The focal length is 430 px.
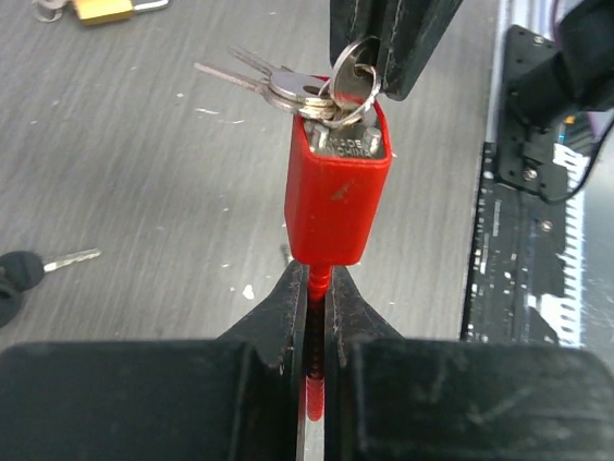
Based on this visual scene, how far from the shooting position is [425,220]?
0.394 metres

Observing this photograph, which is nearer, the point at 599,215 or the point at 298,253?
the point at 298,253

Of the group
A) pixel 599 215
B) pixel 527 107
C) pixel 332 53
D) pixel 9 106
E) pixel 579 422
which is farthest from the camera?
pixel 599 215

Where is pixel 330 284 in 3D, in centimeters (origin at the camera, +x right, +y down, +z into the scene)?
(0.6, 1.5, 11.6)

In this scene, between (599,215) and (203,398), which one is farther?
(599,215)

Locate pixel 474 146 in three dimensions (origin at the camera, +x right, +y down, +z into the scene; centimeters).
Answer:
(17.2, -8.6, 43.0)

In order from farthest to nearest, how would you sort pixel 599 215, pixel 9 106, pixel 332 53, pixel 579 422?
pixel 599 215, pixel 9 106, pixel 332 53, pixel 579 422

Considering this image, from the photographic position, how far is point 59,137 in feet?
1.046

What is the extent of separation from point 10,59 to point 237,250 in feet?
0.730

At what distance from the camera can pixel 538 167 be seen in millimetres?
438

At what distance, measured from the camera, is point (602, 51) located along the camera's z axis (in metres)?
0.331

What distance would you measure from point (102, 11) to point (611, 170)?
0.545 metres

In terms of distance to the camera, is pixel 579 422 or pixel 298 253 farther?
pixel 298 253

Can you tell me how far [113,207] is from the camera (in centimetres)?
31.9

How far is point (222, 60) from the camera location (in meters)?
0.371

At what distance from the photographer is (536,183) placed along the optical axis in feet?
1.419

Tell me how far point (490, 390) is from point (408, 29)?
0.205 feet

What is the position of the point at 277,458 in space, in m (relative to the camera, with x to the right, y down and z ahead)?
(-0.004, 0.034, 0.064)

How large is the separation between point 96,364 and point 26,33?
391mm

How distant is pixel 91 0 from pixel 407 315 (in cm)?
36.2

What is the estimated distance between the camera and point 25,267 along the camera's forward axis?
28.8 cm

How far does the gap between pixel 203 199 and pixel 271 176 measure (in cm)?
6.0

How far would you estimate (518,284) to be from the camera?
1.335 ft
